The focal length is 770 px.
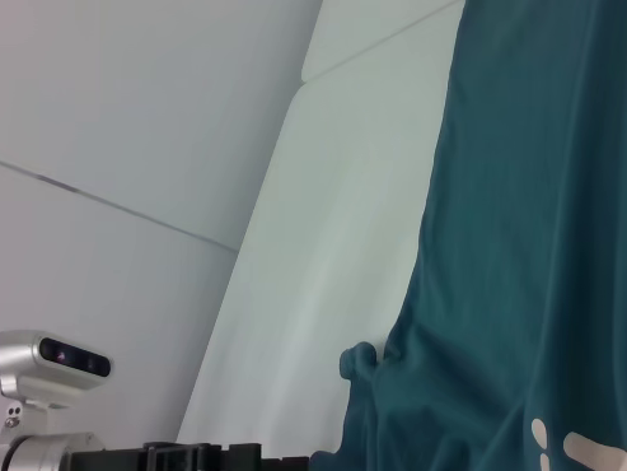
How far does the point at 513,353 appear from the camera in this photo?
1.283 ft

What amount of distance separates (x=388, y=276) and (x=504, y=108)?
149 millimetres

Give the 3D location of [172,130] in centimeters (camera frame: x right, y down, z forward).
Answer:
(-16.9, -12.6, 92.7)

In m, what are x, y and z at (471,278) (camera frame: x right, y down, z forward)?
(0.095, 0.026, 0.465)

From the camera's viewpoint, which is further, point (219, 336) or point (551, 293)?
point (219, 336)

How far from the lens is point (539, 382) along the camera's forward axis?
0.365 m

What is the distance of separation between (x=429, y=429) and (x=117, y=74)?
2.057 ft

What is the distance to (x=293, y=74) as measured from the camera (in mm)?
975

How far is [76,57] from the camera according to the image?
0.883 metres

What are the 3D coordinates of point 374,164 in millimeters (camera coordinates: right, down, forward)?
(52, -61, 657)

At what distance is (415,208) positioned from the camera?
1.861 ft

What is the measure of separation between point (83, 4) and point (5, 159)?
0.196m

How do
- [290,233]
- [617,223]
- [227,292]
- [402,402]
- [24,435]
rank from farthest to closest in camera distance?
[227,292] → [290,233] → [24,435] → [402,402] → [617,223]

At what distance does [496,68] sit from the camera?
523 mm

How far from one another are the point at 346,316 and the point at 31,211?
44.5 centimetres

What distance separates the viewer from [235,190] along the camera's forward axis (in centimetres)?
95.9

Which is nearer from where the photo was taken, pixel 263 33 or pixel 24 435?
pixel 24 435

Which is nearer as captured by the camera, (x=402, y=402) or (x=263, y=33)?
(x=402, y=402)

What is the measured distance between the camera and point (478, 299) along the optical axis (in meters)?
0.448

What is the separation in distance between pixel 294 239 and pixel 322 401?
8.35 inches

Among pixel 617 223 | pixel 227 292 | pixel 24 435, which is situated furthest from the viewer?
pixel 227 292

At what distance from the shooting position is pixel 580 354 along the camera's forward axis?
0.363 metres

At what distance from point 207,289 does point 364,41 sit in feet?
1.194
